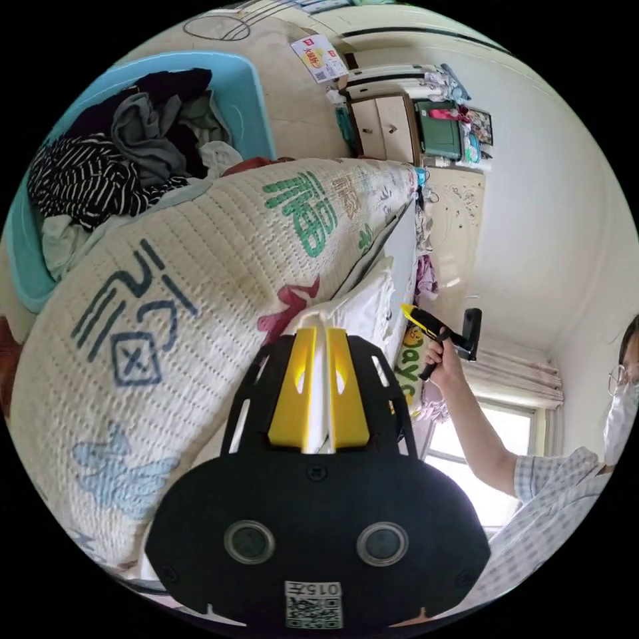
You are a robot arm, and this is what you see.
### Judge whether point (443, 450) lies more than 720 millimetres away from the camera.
Yes.

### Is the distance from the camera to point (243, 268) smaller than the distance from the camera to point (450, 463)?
Yes.

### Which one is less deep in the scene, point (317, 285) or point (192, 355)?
Point (192, 355).

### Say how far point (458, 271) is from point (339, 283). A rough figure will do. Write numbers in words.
One thousand seven hundred forty-four millimetres.

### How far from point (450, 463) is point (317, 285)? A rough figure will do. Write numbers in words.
One thousand nine hundred eighty-six millimetres.

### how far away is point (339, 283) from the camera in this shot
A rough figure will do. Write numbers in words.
Two hundred twenty-six millimetres.

